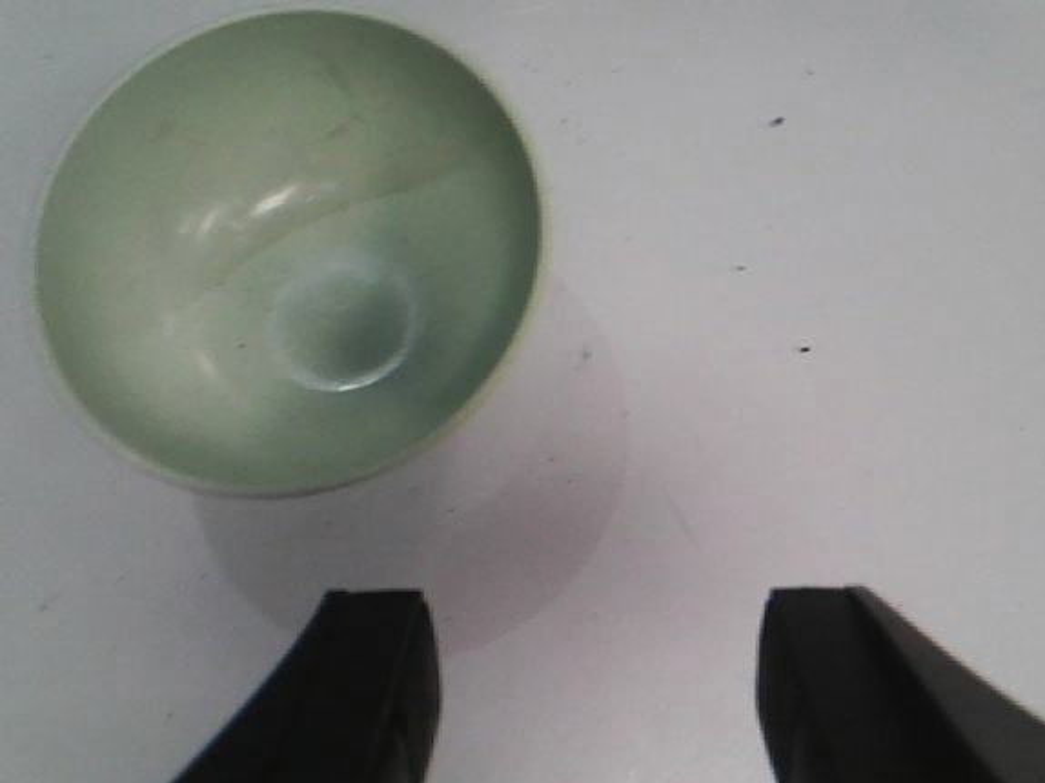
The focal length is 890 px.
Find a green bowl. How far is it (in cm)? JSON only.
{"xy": [288, 235], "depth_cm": 29.9}
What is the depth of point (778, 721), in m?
0.108
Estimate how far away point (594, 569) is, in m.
0.275
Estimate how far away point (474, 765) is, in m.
0.262
